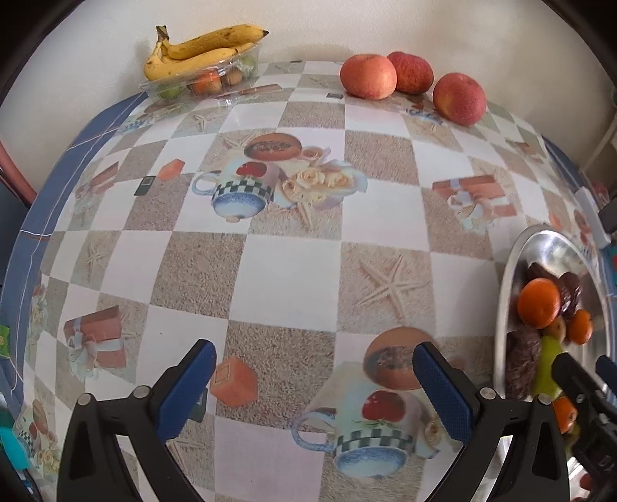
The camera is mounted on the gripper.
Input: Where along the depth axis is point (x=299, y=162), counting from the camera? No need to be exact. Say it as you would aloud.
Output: nineteen centimetres
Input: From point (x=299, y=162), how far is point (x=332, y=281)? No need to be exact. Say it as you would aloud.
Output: eleven centimetres
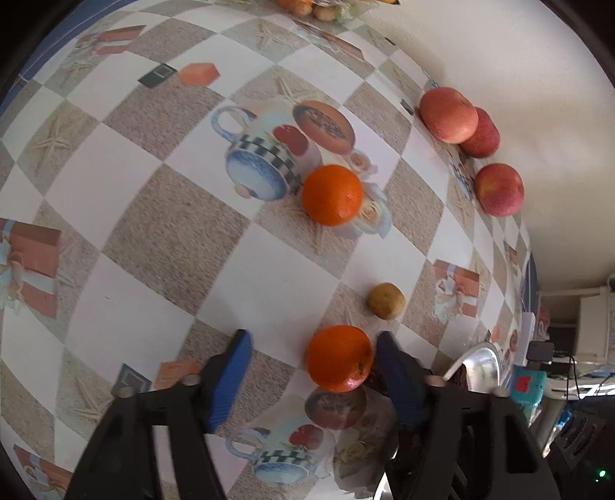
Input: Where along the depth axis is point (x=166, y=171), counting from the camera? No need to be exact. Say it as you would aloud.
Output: eleven centimetres
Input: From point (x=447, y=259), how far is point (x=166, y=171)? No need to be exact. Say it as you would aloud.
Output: twenty-four centimetres
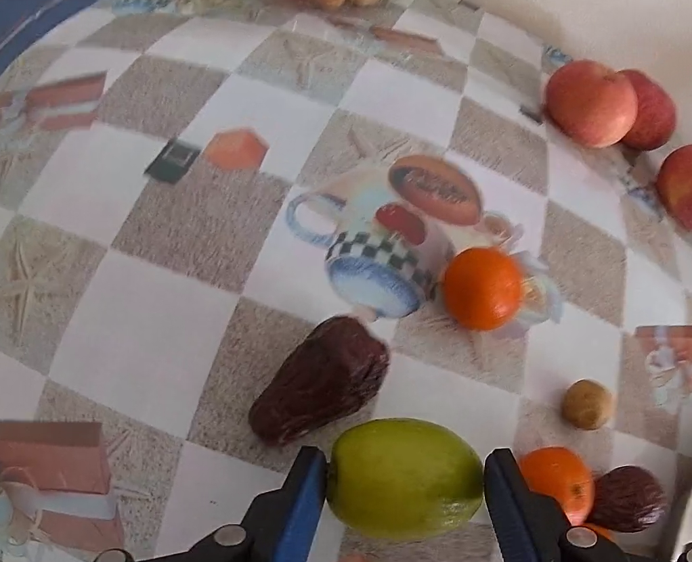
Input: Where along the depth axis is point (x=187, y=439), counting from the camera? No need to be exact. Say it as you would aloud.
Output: fourteen centimetres
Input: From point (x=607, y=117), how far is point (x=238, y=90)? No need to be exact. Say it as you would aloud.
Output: twenty-five centimetres
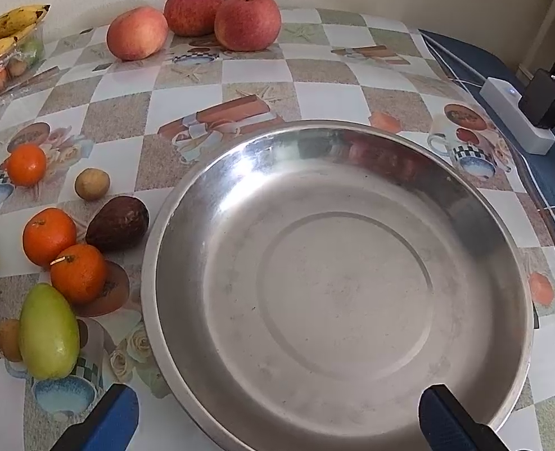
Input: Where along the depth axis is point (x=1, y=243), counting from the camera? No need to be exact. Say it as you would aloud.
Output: twenty-one centimetres
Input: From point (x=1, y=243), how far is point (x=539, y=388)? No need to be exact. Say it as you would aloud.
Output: forty-three centimetres
